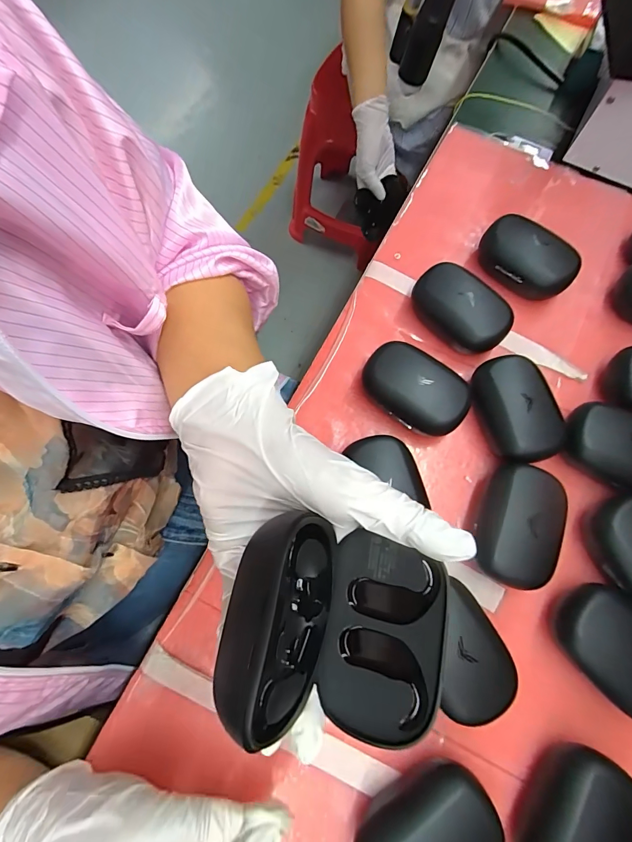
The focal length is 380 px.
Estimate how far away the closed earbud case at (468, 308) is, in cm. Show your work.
Edge pixels: (420, 276), (502, 341)
Physical span ~ 9.1 cm
Span in pixels = sqrt((502 - 420)**2 + (341 - 276)**2) = 105 px
Distance = focal length * physical span / span in pixels = 380 * 9.1 / 105 = 32.9 cm
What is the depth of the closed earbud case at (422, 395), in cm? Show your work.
Edge pixels: (370, 355), (462, 421)
Physical span ~ 9.2 cm
Span in pixels = sqrt((462 - 370)**2 + (421 - 355)**2) = 113 px
Distance = focal length * physical span / span in pixels = 380 * 9.2 / 113 = 30.9 cm
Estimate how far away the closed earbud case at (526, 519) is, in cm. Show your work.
Edge pixels: (521, 464), (521, 590)
Physical span ~ 9.2 cm
Span in pixels = 590 - 464 = 126 px
Distance = focal length * physical span / span in pixels = 380 * 9.2 / 126 = 27.7 cm
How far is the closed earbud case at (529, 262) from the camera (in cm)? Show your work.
Edge pixels: (484, 232), (569, 286)
Physical span ~ 9.2 cm
Span in pixels = sqrt((569 - 484)**2 + (286 - 232)**2) = 101 px
Distance = focal length * physical span / span in pixels = 380 * 9.2 / 101 = 34.6 cm
